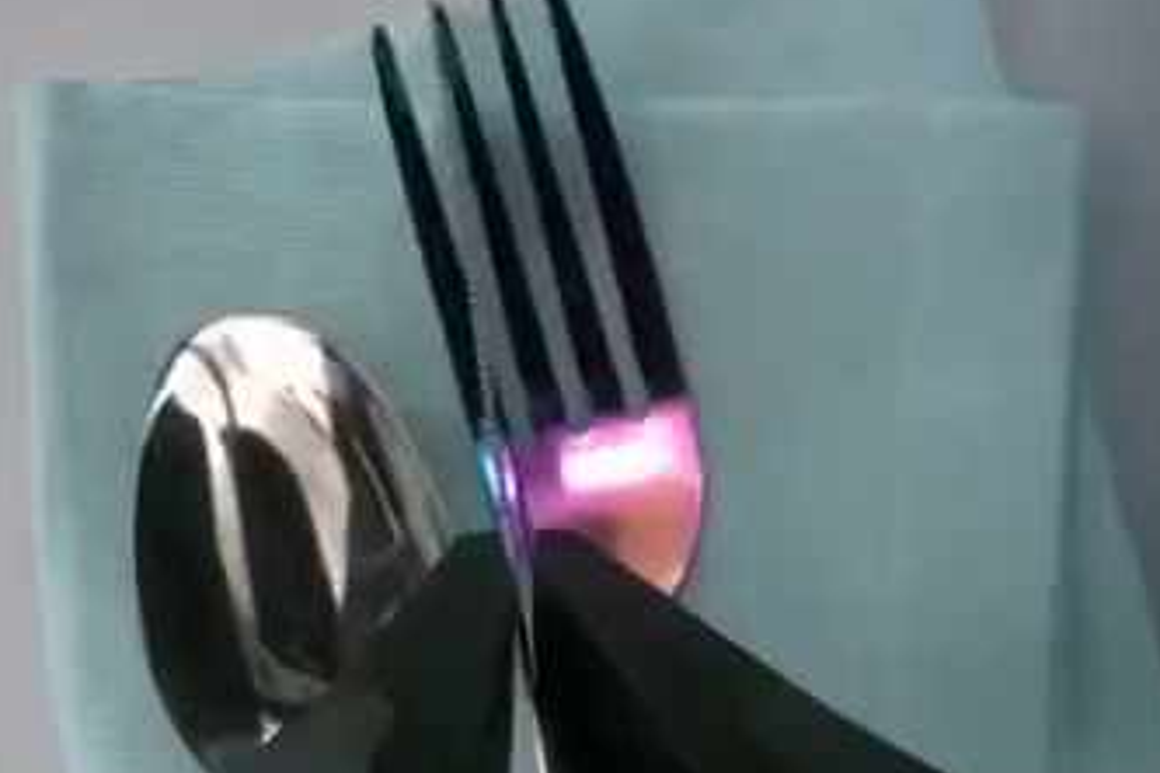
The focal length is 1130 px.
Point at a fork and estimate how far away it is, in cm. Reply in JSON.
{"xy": [597, 468], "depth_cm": 12.1}
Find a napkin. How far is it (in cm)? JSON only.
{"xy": [858, 189], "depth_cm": 12.1}
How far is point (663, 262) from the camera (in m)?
0.12
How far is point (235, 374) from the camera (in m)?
0.13
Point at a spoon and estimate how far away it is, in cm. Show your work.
Position in the image: (294, 531)
Edges: (148, 644), (369, 384)
Span in pixels = √((369 − 148)² + (644 − 384)²) = 341 px
Physical span ≈ 3.9 cm
Depth = focal length × physical span / span in pixels = 1130 × 3.9 / 341 = 12.9 cm
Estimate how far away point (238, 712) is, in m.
0.12
